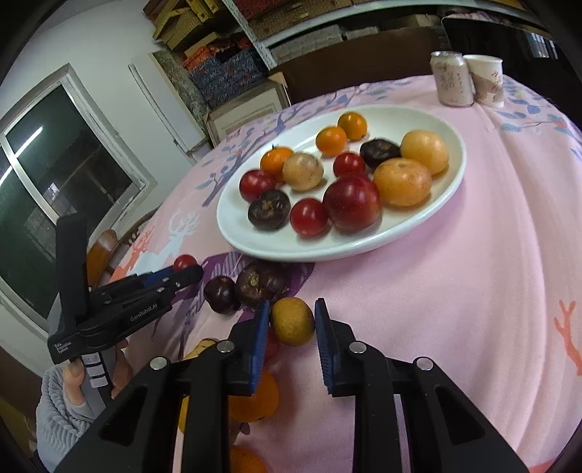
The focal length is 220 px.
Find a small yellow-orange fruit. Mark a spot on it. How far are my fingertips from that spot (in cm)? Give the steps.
Where the fingertips would meet: pixel (294, 310), depth ≈ 12.9 cm
Small yellow-orange fruit: pixel (293, 325), depth ≈ 12.3 cm
Forward = object depth - fingertip depth = 12.3 - 12.9 = -0.6 cm
Right of the fingertips ≈ -0.1 cm
Down from the fingertips ≈ 0.8 cm
Straight-line distance = sqrt(forward^2 + right^2 + down^2) = sqrt((-0.6)^2 + (-0.1)^2 + 0.8^2) = 1.0 cm
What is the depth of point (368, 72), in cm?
76.3
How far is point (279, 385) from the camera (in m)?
0.122
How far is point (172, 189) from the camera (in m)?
1.245
